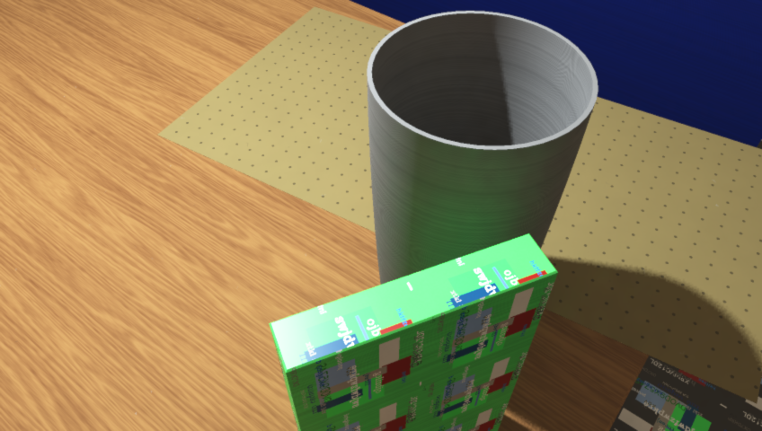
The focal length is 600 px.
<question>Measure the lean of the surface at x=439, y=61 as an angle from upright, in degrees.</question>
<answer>1°</answer>
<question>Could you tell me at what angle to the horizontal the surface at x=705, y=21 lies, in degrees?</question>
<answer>90°</answer>
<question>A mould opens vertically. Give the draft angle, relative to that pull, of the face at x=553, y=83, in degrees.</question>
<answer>0°</answer>
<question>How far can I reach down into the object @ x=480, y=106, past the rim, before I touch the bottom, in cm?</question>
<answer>20 centimeters</answer>
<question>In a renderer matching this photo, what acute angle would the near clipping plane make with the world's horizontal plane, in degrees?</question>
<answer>41°</answer>
